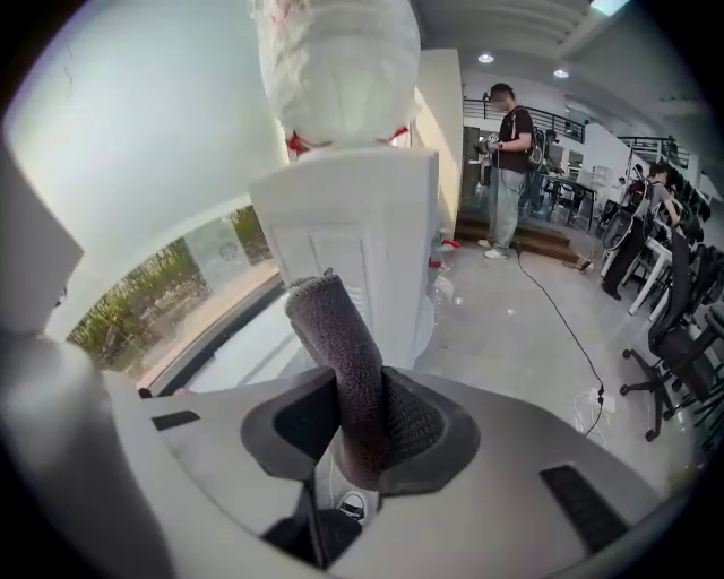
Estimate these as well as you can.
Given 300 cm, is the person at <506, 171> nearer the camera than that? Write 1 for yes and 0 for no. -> 1
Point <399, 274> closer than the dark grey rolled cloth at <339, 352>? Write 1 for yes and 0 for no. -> 0
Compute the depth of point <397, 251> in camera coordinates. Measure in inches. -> 8.1
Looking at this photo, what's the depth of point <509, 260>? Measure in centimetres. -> 148.1
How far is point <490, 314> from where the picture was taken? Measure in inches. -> 39.4
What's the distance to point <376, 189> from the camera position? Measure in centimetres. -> 16.8
